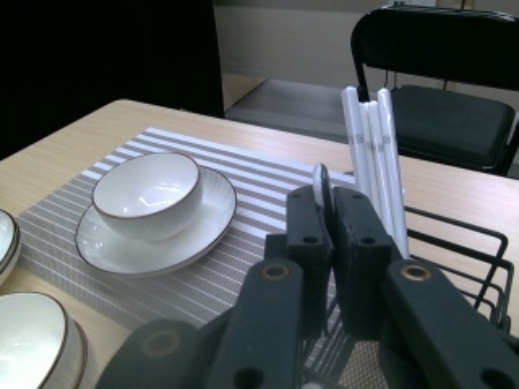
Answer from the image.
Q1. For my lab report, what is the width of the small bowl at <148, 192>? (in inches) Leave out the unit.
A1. 4.3

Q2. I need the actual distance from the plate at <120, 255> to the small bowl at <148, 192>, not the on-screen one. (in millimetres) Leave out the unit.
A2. 79

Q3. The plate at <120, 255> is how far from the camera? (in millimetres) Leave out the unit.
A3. 389

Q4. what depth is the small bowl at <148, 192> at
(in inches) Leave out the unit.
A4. 16.5

